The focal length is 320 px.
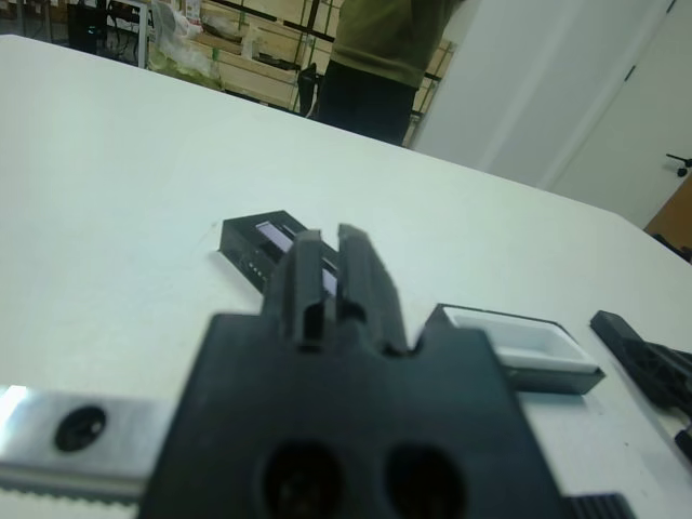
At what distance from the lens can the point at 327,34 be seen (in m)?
2.302

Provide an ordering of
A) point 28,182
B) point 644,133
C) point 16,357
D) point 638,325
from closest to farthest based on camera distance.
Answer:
1. point 16,357
2. point 28,182
3. point 638,325
4. point 644,133

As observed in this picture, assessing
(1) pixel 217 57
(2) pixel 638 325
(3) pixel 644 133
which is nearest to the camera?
(2) pixel 638 325

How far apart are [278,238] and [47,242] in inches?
5.58

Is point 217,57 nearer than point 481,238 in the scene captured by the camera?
No

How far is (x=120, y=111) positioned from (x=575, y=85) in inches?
113.31

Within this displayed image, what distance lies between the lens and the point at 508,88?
7.463 feet

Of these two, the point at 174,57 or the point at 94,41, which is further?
the point at 94,41

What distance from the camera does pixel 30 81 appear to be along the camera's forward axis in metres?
0.385

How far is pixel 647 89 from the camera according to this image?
196.3 centimetres

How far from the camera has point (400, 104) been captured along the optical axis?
1057mm

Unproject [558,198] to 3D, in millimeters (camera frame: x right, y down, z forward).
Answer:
(491, -136, 681)

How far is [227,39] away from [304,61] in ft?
1.859

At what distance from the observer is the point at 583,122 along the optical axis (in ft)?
7.535

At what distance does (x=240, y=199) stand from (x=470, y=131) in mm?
2645

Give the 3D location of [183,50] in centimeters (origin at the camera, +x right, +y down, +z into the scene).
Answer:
(-93.7, -135.2, 202.1)

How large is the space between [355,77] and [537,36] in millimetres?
1934

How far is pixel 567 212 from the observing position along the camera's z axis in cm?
60.7

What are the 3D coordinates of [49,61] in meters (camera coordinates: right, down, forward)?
(-0.426, -0.305, 0.466)

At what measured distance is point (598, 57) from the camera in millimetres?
2088

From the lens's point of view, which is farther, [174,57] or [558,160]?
[558,160]

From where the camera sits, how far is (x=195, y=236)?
23.9 cm

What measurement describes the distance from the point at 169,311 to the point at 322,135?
1.483 ft
